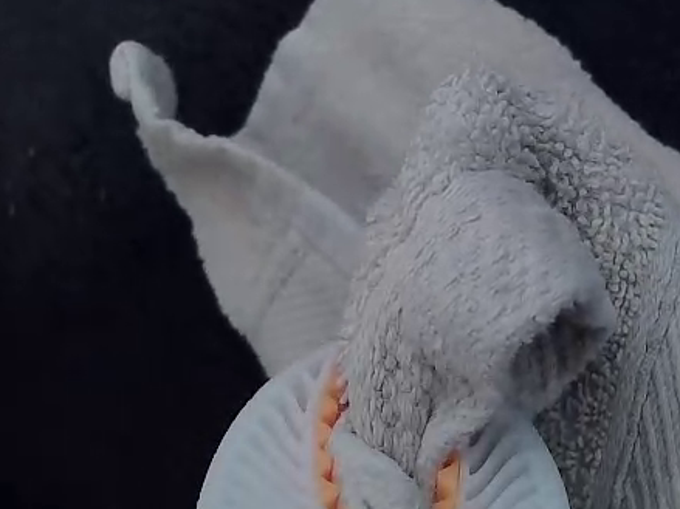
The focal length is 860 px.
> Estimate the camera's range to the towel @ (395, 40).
I'd say 0.192 m.
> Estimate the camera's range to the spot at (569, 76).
I'd say 0.178 m.
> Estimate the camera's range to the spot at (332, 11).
I'd say 0.204 m.
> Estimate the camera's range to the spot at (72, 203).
I'd say 0.283 m.
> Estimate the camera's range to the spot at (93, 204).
I'd say 0.277 m.
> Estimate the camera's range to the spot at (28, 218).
I'd say 0.292 m.
